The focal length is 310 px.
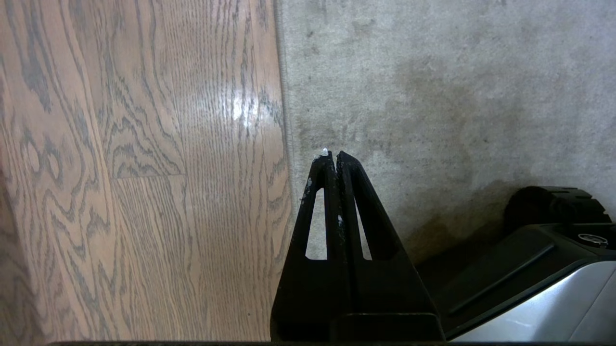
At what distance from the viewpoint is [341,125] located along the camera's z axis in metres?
0.469

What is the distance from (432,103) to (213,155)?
33.5cm

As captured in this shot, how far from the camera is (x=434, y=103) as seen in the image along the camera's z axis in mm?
462

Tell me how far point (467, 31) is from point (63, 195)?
665mm

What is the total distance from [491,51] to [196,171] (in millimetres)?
463

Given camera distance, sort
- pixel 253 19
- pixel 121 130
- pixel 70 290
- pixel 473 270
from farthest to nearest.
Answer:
pixel 70 290
pixel 121 130
pixel 253 19
pixel 473 270

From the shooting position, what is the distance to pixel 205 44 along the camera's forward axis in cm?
44.7

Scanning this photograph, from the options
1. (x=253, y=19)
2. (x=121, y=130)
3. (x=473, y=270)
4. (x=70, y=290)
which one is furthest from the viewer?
(x=70, y=290)

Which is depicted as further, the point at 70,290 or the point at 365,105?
the point at 70,290

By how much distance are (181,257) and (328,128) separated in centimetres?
32.4

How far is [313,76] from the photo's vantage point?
0.453m

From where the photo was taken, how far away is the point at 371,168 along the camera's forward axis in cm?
48.5

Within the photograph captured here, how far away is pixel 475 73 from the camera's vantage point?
0.451m

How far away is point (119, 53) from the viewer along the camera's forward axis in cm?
45.1

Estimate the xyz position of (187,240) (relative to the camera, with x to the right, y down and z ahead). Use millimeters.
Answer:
(-199, 105, 523)

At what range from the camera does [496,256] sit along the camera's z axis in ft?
1.078

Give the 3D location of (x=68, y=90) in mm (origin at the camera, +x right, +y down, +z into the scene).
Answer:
(-357, -128, 469)

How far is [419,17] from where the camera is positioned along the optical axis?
0.433 m

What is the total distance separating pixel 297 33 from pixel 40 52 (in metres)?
0.371

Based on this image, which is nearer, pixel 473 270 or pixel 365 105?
pixel 473 270

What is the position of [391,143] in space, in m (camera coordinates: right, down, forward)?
(0.123, -0.050, 0.476)

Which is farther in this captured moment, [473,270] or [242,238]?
[242,238]

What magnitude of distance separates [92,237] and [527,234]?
0.626 m
